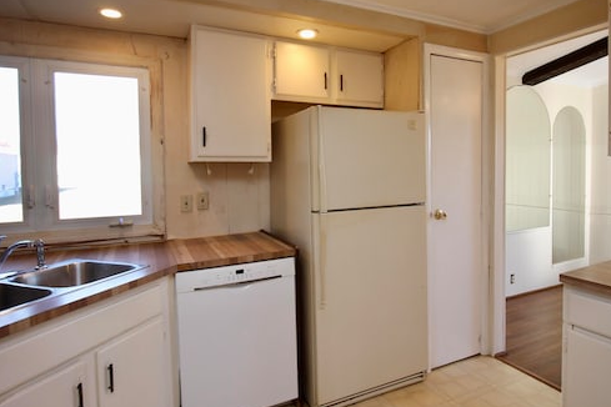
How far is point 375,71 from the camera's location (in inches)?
101

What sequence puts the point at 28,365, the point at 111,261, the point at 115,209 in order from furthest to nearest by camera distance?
the point at 115,209, the point at 111,261, the point at 28,365

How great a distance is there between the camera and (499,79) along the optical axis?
2517mm

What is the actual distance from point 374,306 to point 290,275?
532 mm

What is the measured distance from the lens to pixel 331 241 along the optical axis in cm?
202

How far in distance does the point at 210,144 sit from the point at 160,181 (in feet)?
1.51

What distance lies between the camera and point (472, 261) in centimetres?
259

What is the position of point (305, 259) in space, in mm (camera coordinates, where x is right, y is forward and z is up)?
(3, 2098, -308)

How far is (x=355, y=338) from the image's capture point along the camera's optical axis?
213cm

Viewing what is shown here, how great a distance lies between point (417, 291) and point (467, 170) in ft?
2.97

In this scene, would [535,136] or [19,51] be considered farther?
[535,136]

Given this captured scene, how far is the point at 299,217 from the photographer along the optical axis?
2.16 metres

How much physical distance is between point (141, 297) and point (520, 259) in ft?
11.7

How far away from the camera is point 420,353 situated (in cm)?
234

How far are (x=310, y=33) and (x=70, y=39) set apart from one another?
53.6 inches

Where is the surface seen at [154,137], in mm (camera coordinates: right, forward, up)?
(-930, 2332, 407)

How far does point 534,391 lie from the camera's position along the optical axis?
224 centimetres

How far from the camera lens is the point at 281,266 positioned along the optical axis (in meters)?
2.03

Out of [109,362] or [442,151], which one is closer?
[109,362]

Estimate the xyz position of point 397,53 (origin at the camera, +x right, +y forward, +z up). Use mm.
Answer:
(626, 2475, 1016)

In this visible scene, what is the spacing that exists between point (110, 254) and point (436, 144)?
205 cm

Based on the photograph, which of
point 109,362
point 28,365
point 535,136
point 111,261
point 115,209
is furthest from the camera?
point 535,136

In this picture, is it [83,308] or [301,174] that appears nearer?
[83,308]
